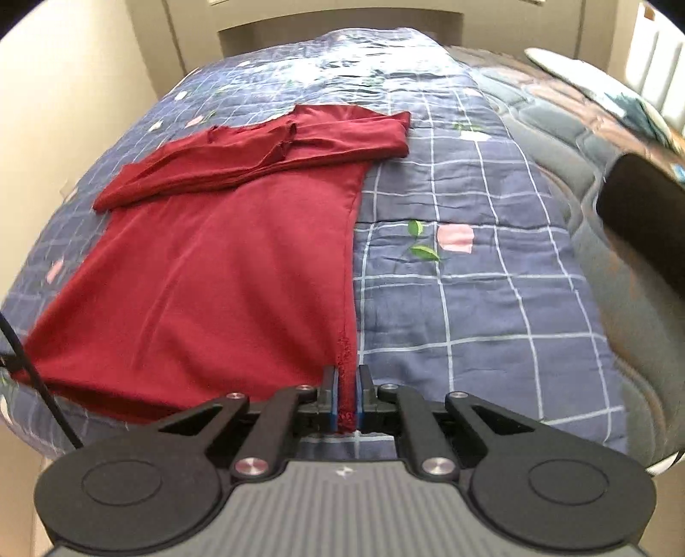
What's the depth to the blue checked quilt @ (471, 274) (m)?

Roughly 0.270 m.

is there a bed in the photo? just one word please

yes

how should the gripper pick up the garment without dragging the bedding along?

pinch only the garment's fabric near an edge and lift it gently, keeping the jaws clear of the quilt underneath.

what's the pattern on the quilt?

white checks with scattered flowers and leaves

